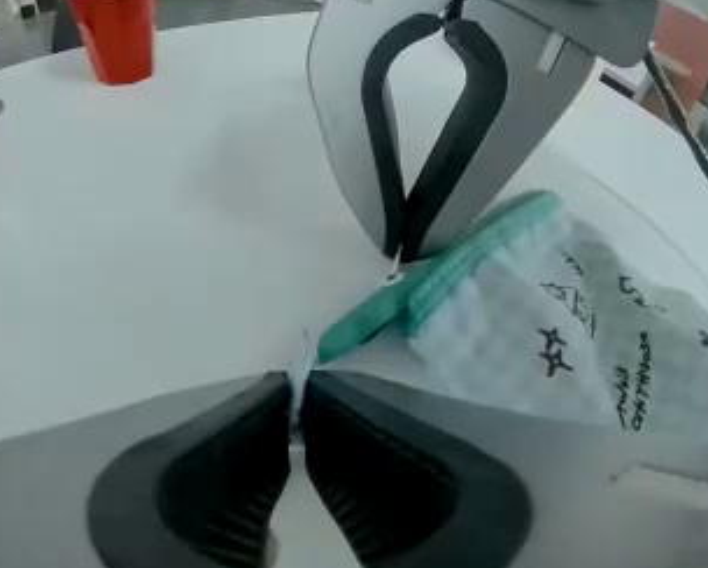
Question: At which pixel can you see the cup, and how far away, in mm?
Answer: (115,15), 150 millimeters

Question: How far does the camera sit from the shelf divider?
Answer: shelf divider not visible

